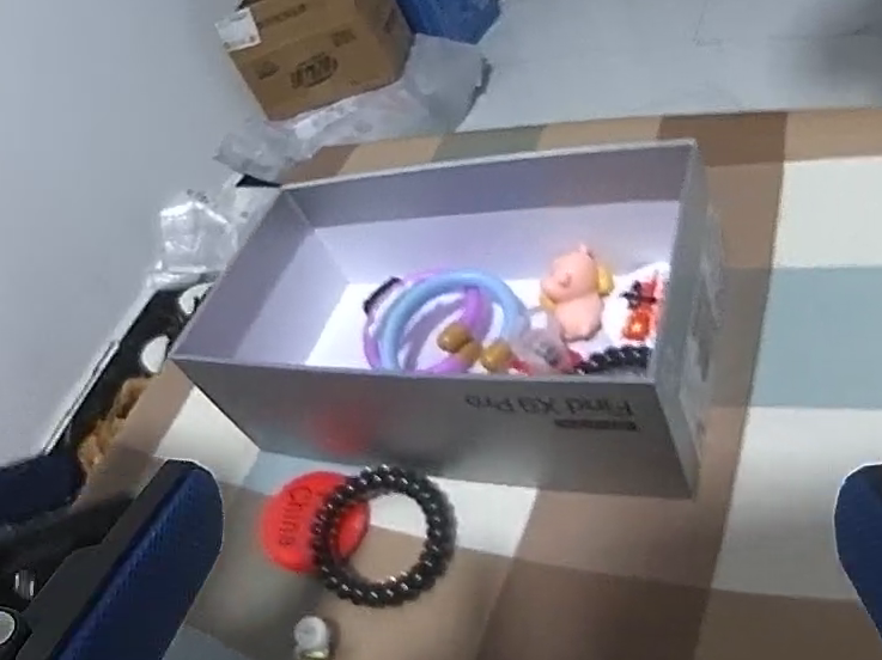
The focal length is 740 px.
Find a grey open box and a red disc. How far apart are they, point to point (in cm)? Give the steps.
Grey open box: at (466, 417), depth ≈ 21.4 cm
Red disc: at (292, 519), depth ≈ 25.0 cm
Difference in the image plane ≈ 8.5 cm
Depth difference = 25.0 − 21.4 = 3.6 cm
Distance = √(difference in the image plane² + depth difference²) = √(8.5² + 3.6²) = 9.2 cm
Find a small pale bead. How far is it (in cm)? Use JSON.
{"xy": [312, 641], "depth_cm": 20.8}
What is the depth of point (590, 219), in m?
0.277
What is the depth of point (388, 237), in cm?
31.7
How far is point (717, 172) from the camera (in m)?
0.321
